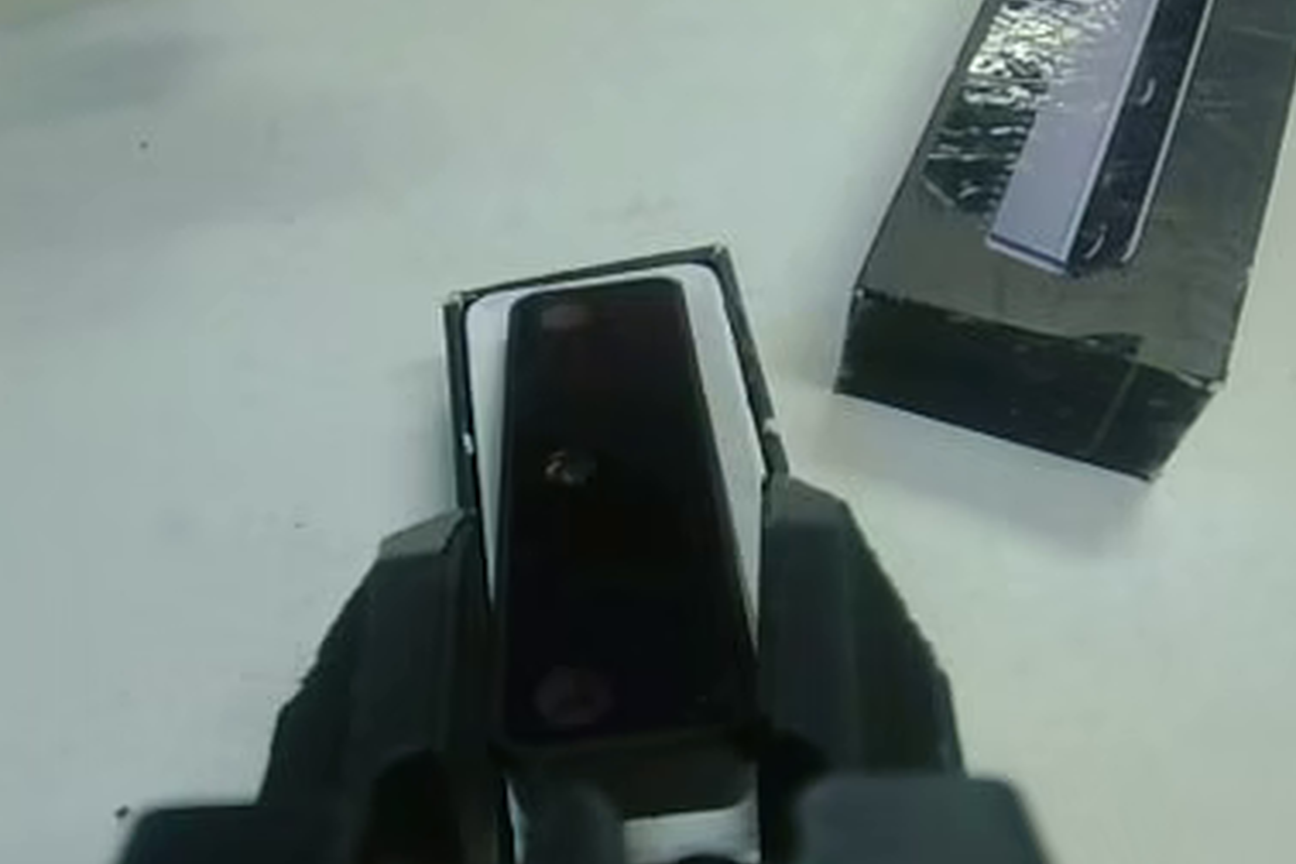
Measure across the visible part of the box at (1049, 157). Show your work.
Physical span ≈ 5.3 cm
Endpoints: (927, 127), (1263, 211)
Span in the image = √((1263 − 927)² + (211 − 127)²) = 346 px
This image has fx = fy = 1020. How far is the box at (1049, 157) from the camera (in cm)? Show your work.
Depth = focal length × physical span ÷ span in the image = 1020 × 5.3 ÷ 346 = 15.6 cm
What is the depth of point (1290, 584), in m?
0.155
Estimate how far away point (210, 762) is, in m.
0.160
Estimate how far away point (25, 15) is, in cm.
25.7
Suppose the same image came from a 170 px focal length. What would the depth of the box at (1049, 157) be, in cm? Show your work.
Depth = focal length × physical span ÷ span in the image = 170 × 5.3 ÷ 346 = 2.6 cm
